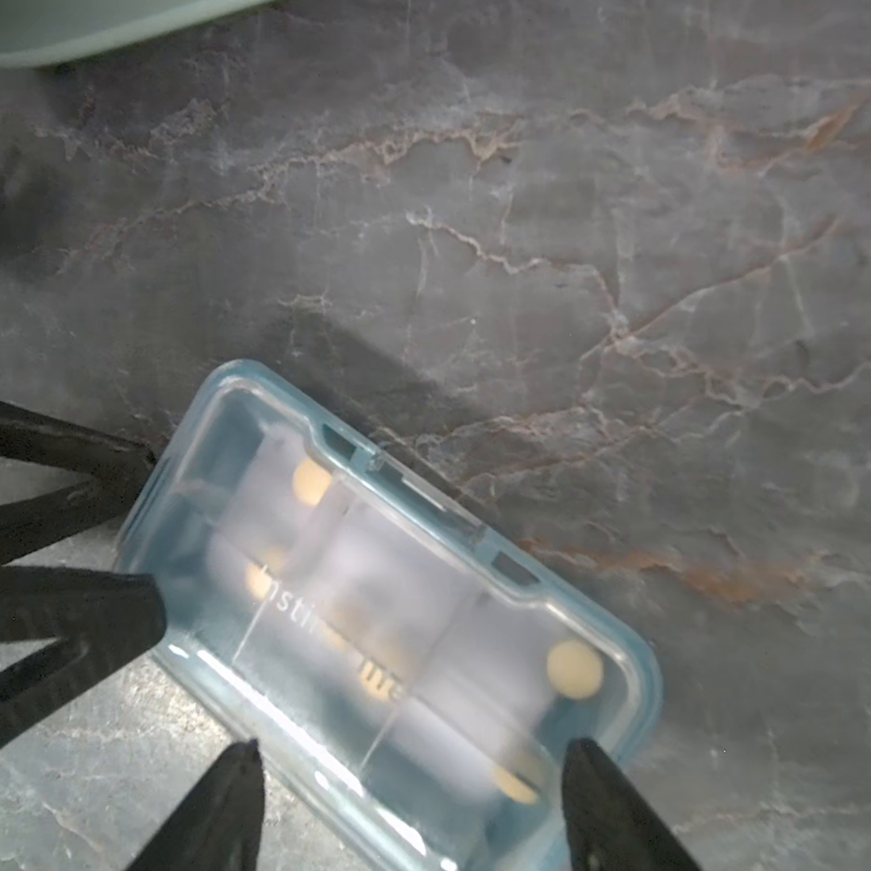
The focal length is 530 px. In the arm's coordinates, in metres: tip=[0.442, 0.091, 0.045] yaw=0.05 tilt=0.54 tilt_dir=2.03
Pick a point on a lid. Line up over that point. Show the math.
Lid: pixel (374, 637)
Where the gripper would land: (437, 715)
Offset right in the image ~ -0.014 m
Offset up in the image ~ 0.014 m
Image right, in the arm's axes = (cos(yaw), sin(yaw)) = (cos(0.05), sin(0.05)) = (0.999, 0.050)
Image up, in the arm's axes = (-sin(yaw), cos(yaw)) = (-0.050, 0.999)
Move = offset right * image right + offset up * image up = -0.014 * (0.999, 0.050) + 0.014 * (-0.050, 0.999) = (-0.015, 0.013) m
Target = tip + move = (0.442, 0.091) + (-0.015, 0.013) = (0.427, 0.104) m
Distance to move = sqrt((-0.015)**2 + 0.013**2) = 0.01985 m
Lined up before the move (within 0.02 m)? 0.01985 < 0.02, so yes
